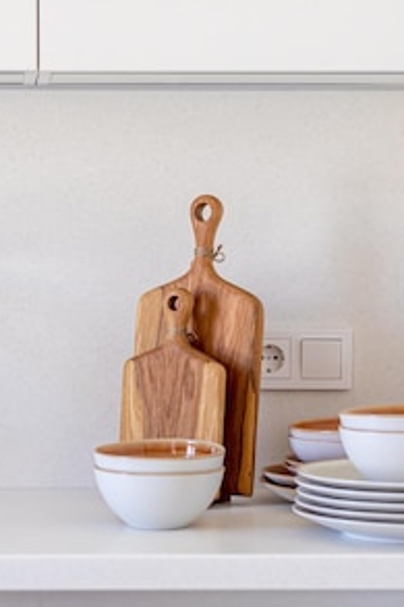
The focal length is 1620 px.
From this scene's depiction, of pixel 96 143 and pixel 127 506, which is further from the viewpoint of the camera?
pixel 96 143

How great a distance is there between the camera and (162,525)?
205 centimetres

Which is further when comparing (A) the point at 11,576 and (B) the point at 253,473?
(B) the point at 253,473

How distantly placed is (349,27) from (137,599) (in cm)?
79

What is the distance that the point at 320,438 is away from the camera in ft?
7.54

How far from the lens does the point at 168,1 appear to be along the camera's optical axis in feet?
6.93

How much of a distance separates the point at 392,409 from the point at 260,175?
0.46m

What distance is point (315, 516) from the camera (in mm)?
2027

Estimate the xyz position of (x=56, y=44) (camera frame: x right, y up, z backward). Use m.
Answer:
(-0.19, 0.34, -2.10)

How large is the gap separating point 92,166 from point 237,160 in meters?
0.22

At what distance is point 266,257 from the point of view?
247 centimetres

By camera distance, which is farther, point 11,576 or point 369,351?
point 369,351

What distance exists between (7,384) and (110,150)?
39 centimetres

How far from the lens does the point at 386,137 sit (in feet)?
8.14

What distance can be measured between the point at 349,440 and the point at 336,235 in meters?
0.50

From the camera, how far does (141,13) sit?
211cm

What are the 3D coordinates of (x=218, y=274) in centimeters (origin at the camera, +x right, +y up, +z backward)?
(2, 4, -239)

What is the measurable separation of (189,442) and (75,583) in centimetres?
32

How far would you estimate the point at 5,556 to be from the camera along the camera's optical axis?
190 cm

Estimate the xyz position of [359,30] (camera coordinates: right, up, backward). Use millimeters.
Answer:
(206, 358, -2138)

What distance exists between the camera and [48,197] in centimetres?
244
